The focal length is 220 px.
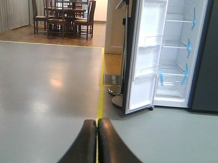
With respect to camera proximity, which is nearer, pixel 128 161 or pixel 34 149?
pixel 128 161

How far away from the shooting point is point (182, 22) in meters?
2.434

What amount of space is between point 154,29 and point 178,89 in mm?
726

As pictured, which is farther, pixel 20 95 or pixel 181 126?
pixel 20 95

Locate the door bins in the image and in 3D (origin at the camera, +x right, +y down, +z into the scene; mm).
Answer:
(152, 40), at (369, -356, 1948)

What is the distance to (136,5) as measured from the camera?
5.670 ft

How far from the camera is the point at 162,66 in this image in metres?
2.622

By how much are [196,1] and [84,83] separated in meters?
1.539

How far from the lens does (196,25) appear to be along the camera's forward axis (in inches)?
83.76

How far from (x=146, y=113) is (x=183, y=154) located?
60.6 centimetres

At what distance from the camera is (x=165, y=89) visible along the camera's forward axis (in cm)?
232.5

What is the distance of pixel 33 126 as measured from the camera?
182.6 centimetres

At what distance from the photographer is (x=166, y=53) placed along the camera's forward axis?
2616 mm

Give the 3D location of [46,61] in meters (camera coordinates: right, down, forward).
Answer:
(-1.036, -0.326, 3.685)

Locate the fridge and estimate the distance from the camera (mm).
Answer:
(179,45), 2569 mm

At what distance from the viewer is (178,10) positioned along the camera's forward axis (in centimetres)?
246.6

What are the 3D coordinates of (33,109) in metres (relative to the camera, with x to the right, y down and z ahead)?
(-0.712, 0.263, 2.112)

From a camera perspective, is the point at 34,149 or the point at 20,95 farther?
the point at 20,95

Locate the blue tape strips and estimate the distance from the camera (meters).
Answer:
(188, 47), 2.300 meters

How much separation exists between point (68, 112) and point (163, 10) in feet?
4.052
